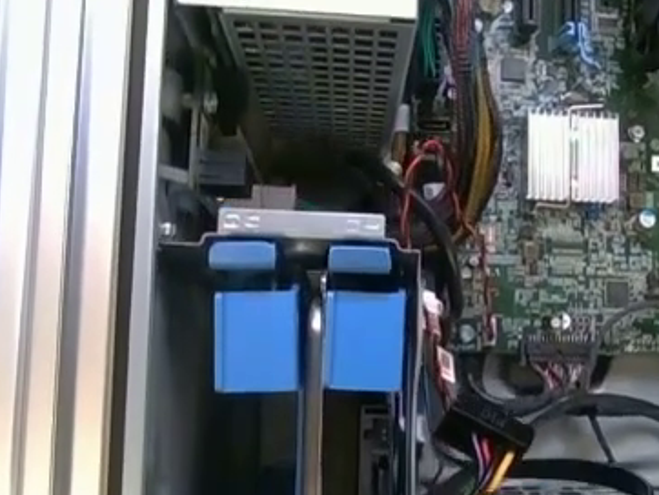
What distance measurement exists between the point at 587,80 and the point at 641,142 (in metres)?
0.040

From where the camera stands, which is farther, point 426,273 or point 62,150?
point 62,150

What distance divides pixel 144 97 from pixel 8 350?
0.690ft

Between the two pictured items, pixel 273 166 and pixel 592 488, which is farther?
pixel 273 166

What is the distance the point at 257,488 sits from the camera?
1.063ft

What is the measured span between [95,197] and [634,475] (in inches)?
11.12

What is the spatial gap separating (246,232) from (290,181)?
15.1 cm

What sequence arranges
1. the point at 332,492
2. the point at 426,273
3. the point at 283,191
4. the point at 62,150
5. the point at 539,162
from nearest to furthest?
1. the point at 332,492
2. the point at 283,191
3. the point at 426,273
4. the point at 539,162
5. the point at 62,150

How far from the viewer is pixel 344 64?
22.6cm

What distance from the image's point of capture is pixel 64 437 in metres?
0.345

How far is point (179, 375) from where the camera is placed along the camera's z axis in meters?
0.216

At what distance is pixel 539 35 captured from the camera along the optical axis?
34.9 cm

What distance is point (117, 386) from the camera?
13.73 inches

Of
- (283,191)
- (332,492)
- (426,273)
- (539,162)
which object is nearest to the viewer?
(332,492)

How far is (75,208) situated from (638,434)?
293 mm

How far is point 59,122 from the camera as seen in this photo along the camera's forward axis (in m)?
0.371

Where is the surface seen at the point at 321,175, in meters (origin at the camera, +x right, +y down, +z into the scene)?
(-0.003, -0.033, 0.345)

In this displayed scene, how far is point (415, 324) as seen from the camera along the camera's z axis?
0.632 ft

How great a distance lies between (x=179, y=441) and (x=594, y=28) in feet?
0.896

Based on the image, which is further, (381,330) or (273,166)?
(273,166)

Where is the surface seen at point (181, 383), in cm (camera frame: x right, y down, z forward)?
(-4.4, 4.1, 22.0)

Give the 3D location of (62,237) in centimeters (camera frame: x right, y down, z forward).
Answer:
(-12.5, -0.4, 36.1)

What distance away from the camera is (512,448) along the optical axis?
0.179 metres
